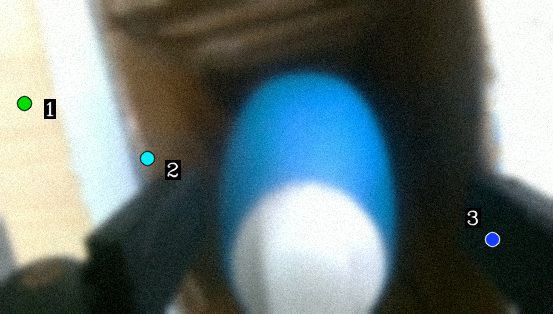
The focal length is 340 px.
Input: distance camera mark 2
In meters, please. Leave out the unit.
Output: 0.099
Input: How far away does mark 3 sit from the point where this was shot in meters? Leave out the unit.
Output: 0.075
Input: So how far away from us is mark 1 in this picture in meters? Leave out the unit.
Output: 0.290
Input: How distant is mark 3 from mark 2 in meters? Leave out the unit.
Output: 0.092
